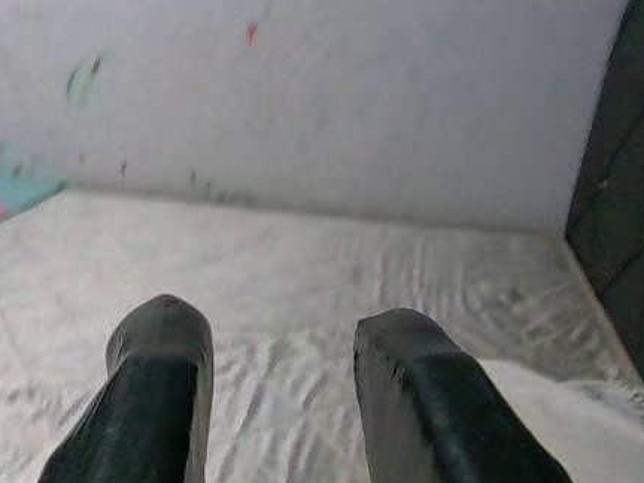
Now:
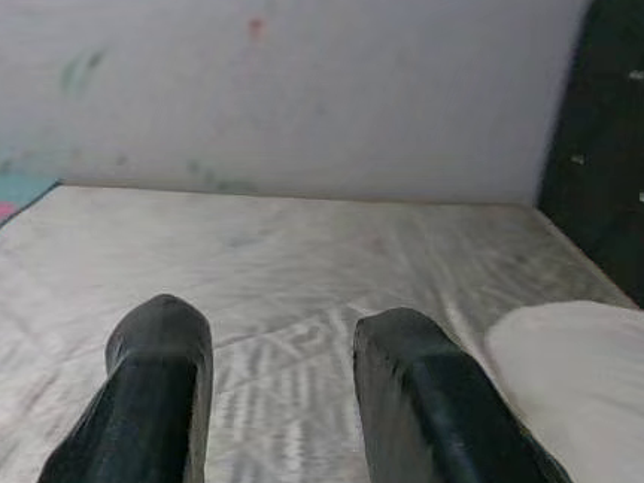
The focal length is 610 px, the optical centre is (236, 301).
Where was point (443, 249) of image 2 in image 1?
[428, 280]
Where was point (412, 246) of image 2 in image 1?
[394, 275]
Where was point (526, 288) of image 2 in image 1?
[506, 332]
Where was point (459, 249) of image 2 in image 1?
[448, 281]
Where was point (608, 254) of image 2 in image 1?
[617, 299]
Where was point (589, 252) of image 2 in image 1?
[601, 295]
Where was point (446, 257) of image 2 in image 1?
[428, 289]
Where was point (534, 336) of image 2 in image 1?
hidden
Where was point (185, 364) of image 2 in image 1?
on the gripper
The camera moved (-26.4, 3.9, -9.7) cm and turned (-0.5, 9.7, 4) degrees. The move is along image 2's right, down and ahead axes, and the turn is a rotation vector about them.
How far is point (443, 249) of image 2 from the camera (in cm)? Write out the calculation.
In image 1: (428, 280)
Lens distortion: small
Corrected for the turn = (428, 280) rotated by (0.5, -9.7, -4) degrees = (317, 266)
Disparity in x = 317 - 443 = -126 px
Pixels from centre = 317 - 236 = 81 px
Depth = (focal length * move right - pixels from centre * move ahead) / disparity = (610 * (-26.4) - 81 * (-9.7)) / (-126) = (-16104 - (-785.7)) / (-126) = -15318.3 / (-126) = 121.6 cm
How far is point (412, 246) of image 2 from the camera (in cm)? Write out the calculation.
In image 1: (394, 275)
Lens distortion: small
Corrected for the turn = (394, 275) rotated by (0.5, -9.7, -4) degrees = (285, 263)
Disparity in x = 285 - 412 = -127 px
Pixels from centre = 285 - 236 = 49 px
Depth = (focal length * move right - pixels from centre * move ahead) / disparity = (610 * (-26.4) - 49 * (-9.7)) / (-127) = (-16104 - (-475.3)) / (-127) = -15628.7 / (-127) = 123.1 cm
